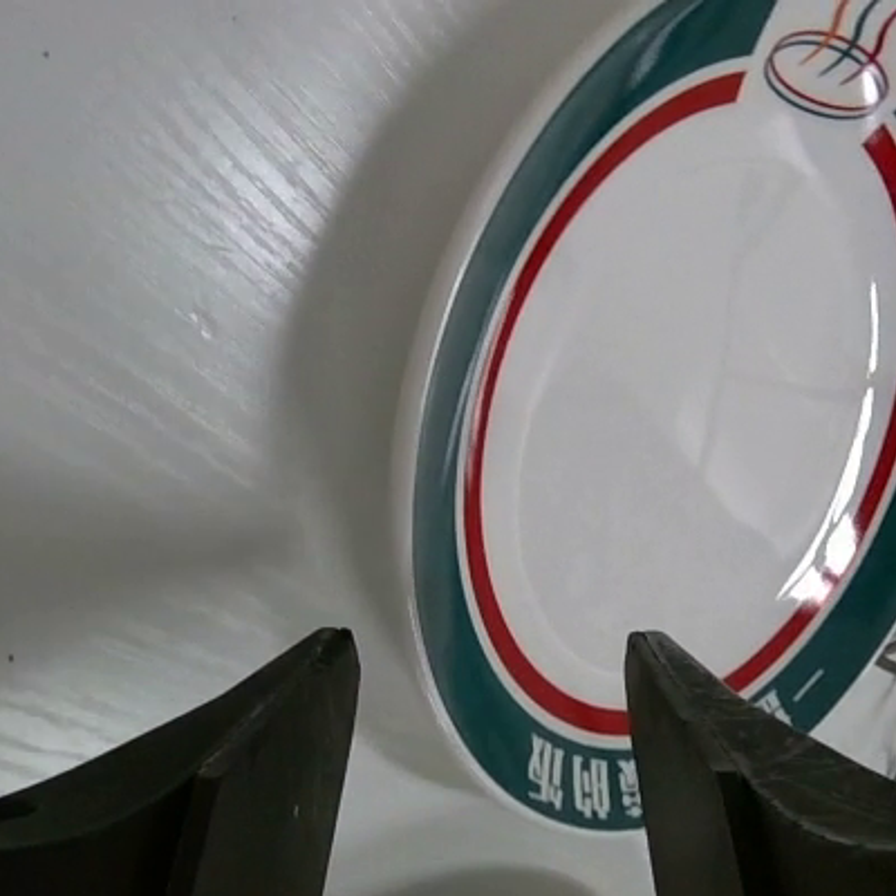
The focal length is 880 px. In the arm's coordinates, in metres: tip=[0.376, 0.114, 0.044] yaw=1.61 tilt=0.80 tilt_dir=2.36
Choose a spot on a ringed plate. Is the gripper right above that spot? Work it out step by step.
Ringed plate: at (695, 404)
Where the gripper would land: (429, 608)
Offset right in the image ≈ 0.086 m
Offset up in the image ≈ 0.024 m
Image right, in the arm's axes = (cos(yaw), sin(yaw)) = (cos(1.61), sin(1.61)) = (-0.039, 0.999)
Image up, in the arm's axes = (-sin(yaw), cos(yaw)) = (-0.999, -0.039)
Move = offset right * image right + offset up * image up = 0.086 * (-0.039, 0.999) + 0.024 * (-0.999, -0.039) = (-0.027, 0.085) m
Target = tip + move = (0.376, 0.114) + (-0.027, 0.085) = (0.349, 0.199) m
Length of the move = sqrt((-0.027)^2 + 0.085^2) = 0.089 m
Lined up (within 0.02 m)? 0.089 >= 0.02, so no
